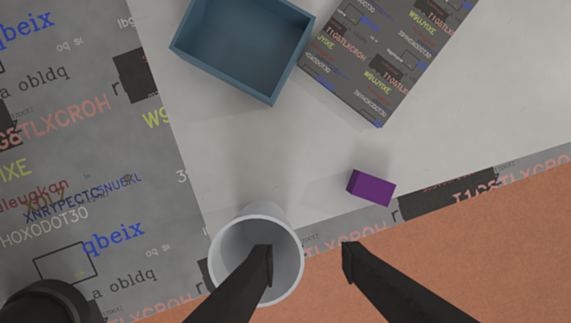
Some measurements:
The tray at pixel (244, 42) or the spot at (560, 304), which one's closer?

tray at pixel (244, 42)

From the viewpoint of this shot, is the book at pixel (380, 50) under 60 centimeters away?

yep

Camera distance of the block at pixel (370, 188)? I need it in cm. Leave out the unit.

30.4

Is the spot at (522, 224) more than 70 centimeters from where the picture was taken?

yep

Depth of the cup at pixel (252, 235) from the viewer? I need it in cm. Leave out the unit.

32.7

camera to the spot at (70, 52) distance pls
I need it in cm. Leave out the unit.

30.7

